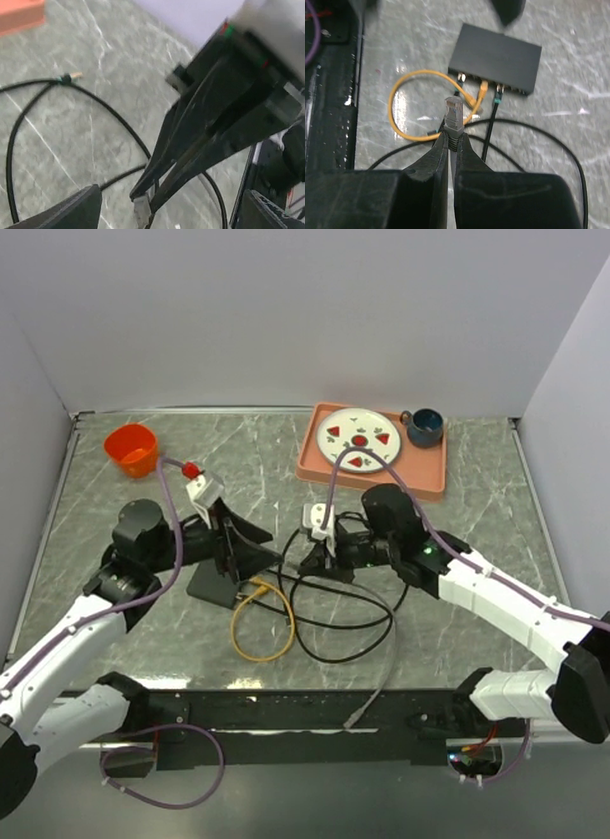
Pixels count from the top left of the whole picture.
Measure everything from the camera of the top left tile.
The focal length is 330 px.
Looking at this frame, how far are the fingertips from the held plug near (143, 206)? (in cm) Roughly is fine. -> Looks like 8 centimeters.
